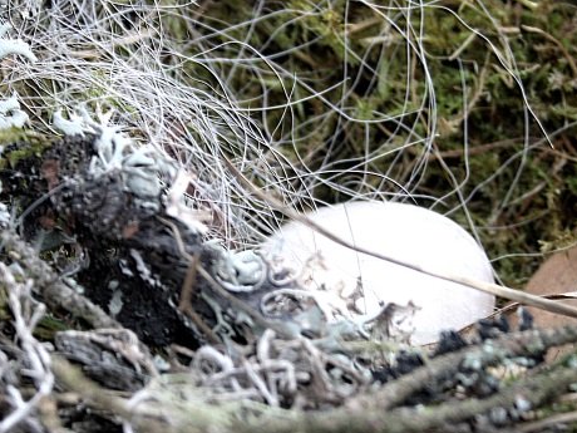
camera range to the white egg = 216 mm
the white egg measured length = 31 mm
